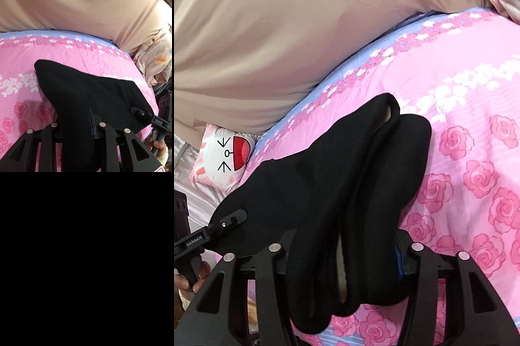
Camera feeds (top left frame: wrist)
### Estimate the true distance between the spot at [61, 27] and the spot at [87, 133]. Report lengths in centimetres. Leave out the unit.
52.6

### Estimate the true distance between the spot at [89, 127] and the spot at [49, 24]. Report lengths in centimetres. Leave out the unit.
52.2

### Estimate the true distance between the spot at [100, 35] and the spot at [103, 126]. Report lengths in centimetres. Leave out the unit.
59.8

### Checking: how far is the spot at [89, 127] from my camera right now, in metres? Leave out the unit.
0.076

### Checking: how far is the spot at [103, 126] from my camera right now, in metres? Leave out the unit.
0.075

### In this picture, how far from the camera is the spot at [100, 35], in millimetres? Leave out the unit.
508

